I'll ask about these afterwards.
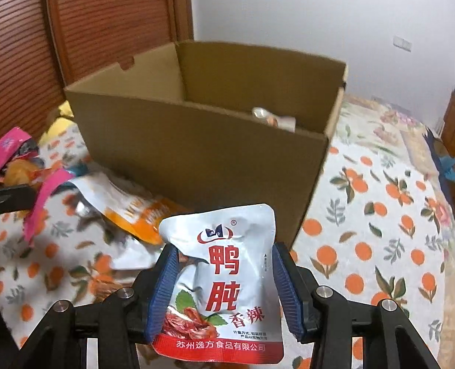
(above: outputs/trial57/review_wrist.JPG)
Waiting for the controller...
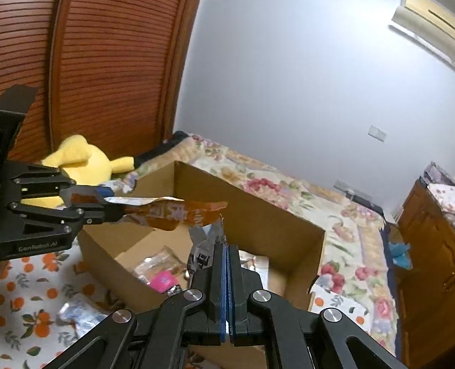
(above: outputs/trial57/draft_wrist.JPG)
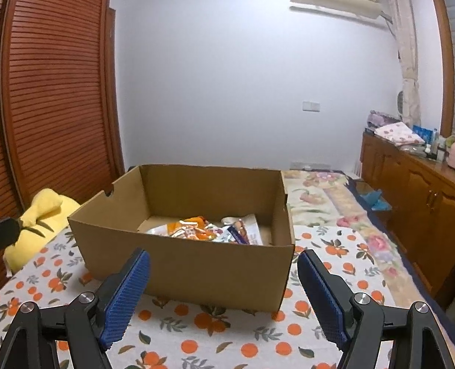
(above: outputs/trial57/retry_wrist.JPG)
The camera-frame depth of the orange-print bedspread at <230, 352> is 220 mm.
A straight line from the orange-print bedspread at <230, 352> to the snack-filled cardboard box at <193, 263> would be 123 mm long.
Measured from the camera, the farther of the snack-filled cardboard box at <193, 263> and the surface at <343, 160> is the surface at <343, 160>.
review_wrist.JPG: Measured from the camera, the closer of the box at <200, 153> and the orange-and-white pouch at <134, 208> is the box.
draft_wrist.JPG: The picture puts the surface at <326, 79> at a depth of 1676 mm.
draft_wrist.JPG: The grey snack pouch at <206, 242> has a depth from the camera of 150 mm.
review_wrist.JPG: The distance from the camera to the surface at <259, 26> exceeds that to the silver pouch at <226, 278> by 1569 mm.
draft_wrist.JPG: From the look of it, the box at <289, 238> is 381 mm from the camera.
